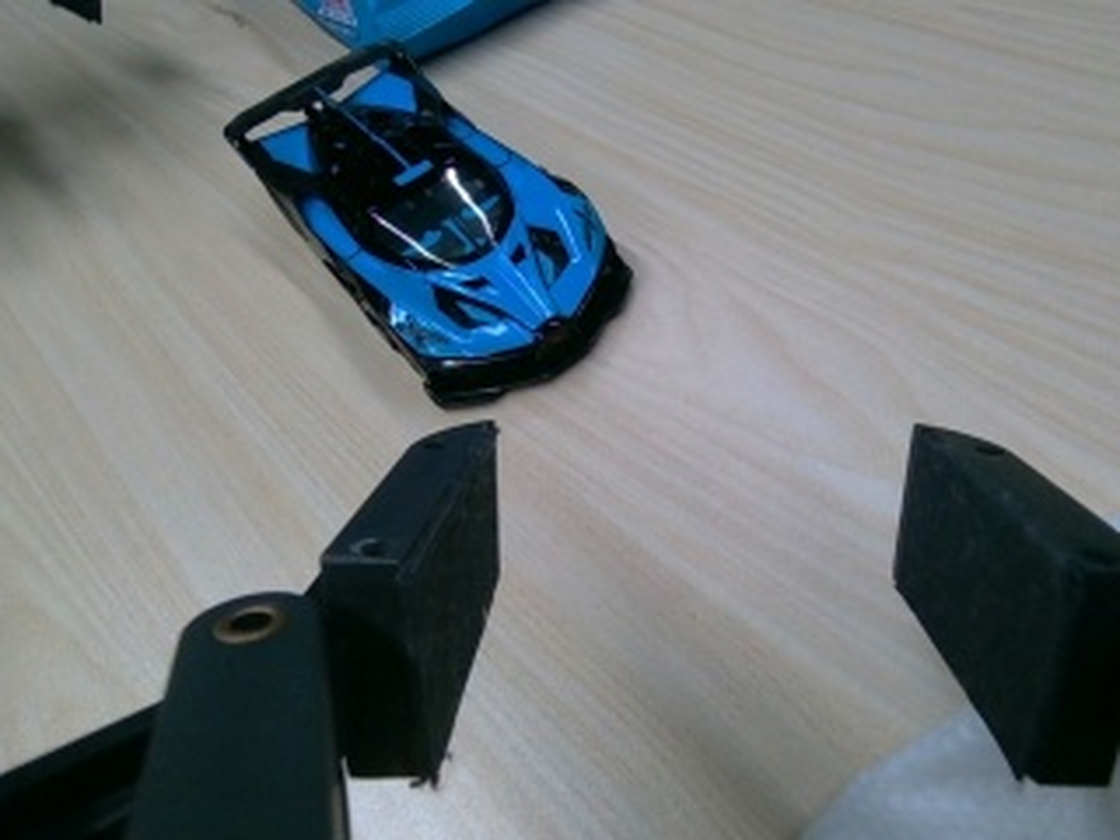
[request] Would a ruler show the toy car @ (463,243) as wider than 10 centimetres? (yes/no)
[reply] no
[request] What distance separates the toy car @ (463,243) from the camera? Tell me briefly.
[reply] The distance from the camera to the toy car @ (463,243) is 21.2 centimetres.
